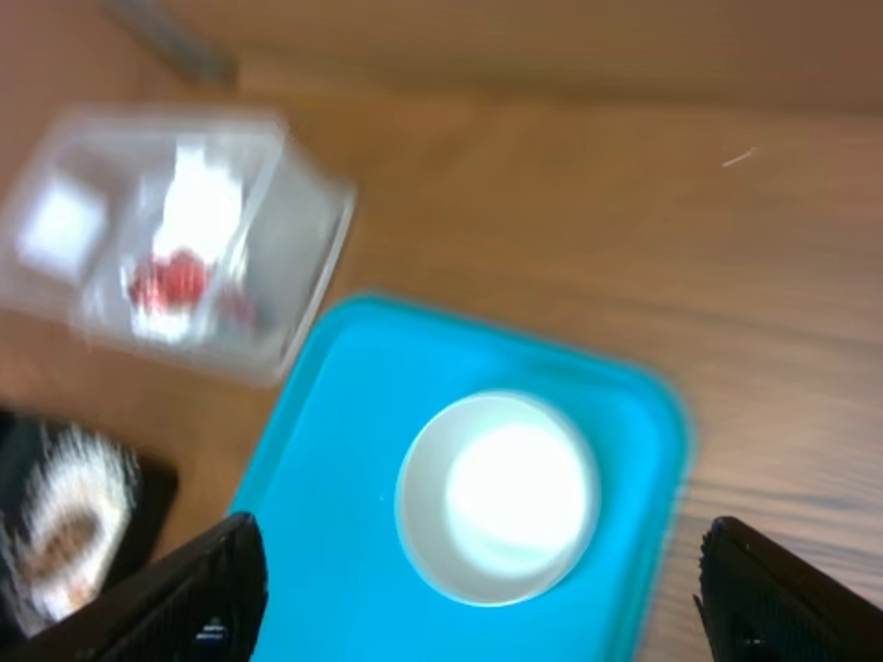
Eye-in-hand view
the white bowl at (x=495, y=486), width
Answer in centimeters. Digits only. 12.2
